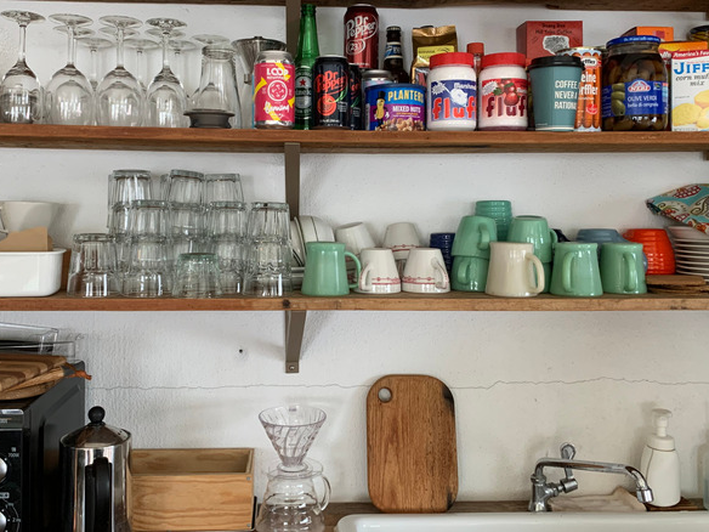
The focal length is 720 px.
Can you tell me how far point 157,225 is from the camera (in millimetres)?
1519

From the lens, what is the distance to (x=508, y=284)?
151 centimetres

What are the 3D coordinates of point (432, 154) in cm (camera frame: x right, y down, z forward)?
(19, -28, 181)

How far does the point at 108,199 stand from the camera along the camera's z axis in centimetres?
166

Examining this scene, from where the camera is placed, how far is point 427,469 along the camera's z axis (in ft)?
5.86

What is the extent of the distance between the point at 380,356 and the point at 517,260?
48 cm

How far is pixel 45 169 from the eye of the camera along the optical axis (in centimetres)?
171

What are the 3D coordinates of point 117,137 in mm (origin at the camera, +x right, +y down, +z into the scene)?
(-476, -257, 1422)

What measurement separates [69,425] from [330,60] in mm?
995

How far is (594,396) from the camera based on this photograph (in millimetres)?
1880

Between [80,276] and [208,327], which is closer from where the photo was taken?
[80,276]

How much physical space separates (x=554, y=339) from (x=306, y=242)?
709 millimetres

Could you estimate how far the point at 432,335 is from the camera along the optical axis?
1833mm

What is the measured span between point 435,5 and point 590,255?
0.73 meters

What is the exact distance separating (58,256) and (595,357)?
1327 mm

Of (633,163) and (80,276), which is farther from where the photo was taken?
(633,163)

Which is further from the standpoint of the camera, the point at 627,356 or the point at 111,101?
the point at 627,356

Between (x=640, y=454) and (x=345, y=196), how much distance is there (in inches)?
39.8

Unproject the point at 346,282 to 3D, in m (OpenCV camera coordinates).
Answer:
(-0.02, 0.03, 1.51)

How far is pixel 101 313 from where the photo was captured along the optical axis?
5.71 feet

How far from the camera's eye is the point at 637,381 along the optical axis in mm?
1891
